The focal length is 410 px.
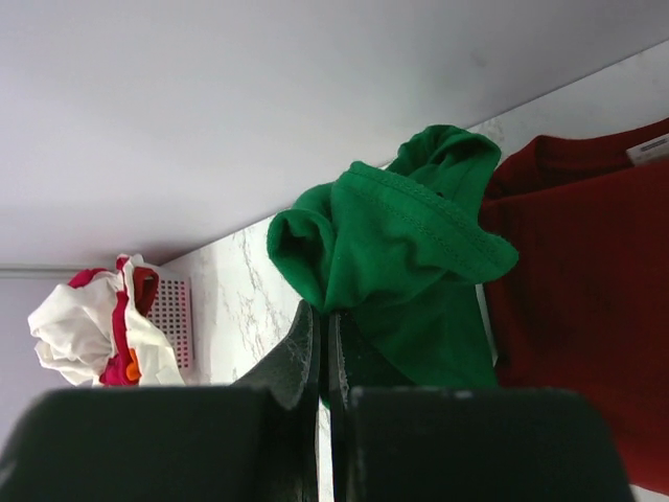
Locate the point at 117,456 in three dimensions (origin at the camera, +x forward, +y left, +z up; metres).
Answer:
(0.030, 0.016, -0.015)

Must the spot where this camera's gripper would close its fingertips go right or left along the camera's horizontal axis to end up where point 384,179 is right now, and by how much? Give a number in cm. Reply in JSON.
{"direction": "right", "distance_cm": 1.8}

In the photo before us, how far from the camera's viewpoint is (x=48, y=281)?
90.7 cm

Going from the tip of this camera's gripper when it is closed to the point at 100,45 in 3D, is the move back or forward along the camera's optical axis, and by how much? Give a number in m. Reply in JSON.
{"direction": "forward", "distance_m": 0.067}

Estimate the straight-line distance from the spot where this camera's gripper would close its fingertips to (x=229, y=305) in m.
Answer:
0.562

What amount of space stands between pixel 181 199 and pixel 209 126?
200 millimetres

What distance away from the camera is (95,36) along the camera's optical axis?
209 millimetres

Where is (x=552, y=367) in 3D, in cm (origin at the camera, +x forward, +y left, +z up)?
(26.8, -14.6, -7.6)

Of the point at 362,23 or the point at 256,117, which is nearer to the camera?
the point at 362,23

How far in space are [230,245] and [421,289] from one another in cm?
59.6

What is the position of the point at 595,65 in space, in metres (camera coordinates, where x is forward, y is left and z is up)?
(0.275, -0.179, 0.127)

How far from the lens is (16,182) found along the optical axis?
0.394 meters

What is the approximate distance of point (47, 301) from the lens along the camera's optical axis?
29.09 inches

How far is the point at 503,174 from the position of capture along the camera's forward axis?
309 millimetres

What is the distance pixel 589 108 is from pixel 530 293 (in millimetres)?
138

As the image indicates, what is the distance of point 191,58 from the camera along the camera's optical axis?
23.3cm

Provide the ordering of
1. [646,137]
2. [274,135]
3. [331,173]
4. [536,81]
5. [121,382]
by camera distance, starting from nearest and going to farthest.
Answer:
[646,137] → [536,81] → [274,135] → [331,173] → [121,382]

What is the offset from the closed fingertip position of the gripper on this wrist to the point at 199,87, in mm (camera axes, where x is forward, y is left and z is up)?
(114, 84, 127)

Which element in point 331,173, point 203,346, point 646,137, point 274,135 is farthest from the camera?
point 203,346

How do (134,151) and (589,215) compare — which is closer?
(589,215)

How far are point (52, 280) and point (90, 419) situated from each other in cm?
107.2

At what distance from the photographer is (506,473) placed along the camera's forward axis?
0.029m

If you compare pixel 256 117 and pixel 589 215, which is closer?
pixel 589 215

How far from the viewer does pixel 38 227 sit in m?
0.560

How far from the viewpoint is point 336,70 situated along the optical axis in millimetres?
258

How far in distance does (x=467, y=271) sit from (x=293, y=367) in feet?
0.222

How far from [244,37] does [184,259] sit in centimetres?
68.8
